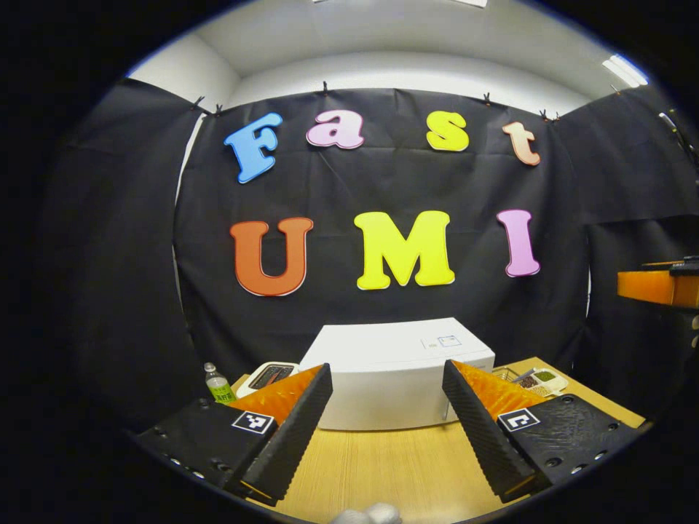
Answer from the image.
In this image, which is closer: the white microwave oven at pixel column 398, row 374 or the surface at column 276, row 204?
The white microwave oven at pixel column 398, row 374.
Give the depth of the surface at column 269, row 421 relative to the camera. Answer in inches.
2.8 in.
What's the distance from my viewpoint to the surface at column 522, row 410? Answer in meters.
0.056 m.
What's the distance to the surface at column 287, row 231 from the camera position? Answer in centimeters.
76.4 cm.
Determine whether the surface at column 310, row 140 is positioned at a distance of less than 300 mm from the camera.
No.
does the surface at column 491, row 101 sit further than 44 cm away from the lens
Yes.
